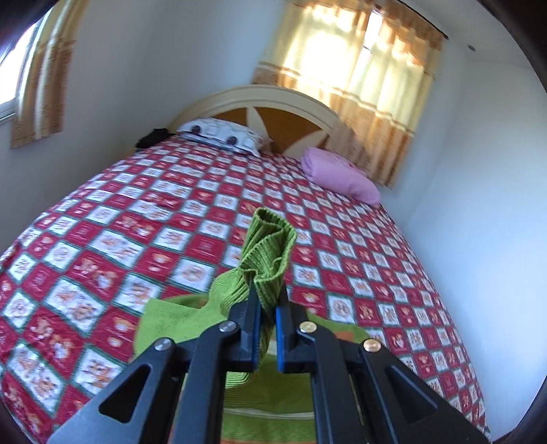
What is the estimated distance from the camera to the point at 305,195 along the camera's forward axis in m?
1.03

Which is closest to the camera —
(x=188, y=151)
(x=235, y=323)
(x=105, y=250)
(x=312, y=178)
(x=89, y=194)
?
(x=235, y=323)

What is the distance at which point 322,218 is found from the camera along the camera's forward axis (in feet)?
2.84

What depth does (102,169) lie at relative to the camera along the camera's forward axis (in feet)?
4.17

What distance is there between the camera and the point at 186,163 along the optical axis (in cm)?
91.9

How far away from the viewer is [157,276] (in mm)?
391

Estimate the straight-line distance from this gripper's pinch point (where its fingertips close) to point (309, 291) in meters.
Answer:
0.40

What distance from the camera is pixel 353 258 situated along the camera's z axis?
695 millimetres

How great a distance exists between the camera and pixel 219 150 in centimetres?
123.9

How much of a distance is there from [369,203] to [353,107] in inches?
31.28

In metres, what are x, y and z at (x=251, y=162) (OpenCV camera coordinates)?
(-0.089, -0.413, 1.186)

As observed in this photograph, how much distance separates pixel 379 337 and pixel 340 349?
509mm

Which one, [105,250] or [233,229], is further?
[233,229]

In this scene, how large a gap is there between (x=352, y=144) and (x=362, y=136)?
0.383 ft

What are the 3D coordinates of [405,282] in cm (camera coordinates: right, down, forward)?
(54.2, 19.4, 67.5)

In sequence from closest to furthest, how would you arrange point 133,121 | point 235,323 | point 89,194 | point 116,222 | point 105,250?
point 235,323, point 105,250, point 116,222, point 89,194, point 133,121

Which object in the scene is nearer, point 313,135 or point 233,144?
point 233,144

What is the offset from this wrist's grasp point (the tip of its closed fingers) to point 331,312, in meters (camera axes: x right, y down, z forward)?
(0.155, 0.157, 0.333)

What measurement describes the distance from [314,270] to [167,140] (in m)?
1.25

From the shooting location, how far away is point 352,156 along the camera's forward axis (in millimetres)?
1555

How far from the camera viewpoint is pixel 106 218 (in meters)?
0.46

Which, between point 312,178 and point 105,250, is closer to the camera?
point 105,250

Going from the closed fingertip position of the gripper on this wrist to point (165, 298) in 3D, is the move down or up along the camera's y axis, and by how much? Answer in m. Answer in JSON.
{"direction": "down", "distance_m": 0.093}

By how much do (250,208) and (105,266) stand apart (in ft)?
1.70

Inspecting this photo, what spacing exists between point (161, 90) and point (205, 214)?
59.82 inches

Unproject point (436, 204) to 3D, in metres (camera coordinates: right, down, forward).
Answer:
(1.677, -0.286, 1.562)

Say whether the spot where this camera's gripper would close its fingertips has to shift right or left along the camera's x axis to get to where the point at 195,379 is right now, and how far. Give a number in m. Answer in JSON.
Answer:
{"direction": "left", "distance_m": 0.020}
